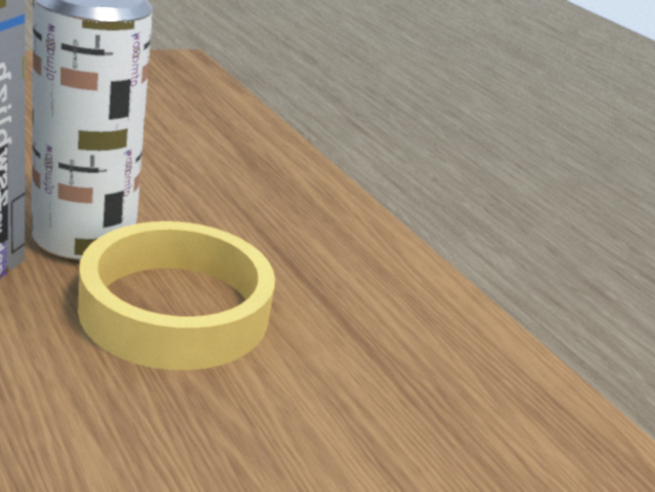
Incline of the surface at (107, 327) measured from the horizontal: 90 deg
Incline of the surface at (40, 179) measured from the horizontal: 90 deg
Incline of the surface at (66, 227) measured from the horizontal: 90 deg
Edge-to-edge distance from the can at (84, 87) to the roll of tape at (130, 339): 0.005 meters
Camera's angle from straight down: 60 deg
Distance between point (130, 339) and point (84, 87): 0.117 meters
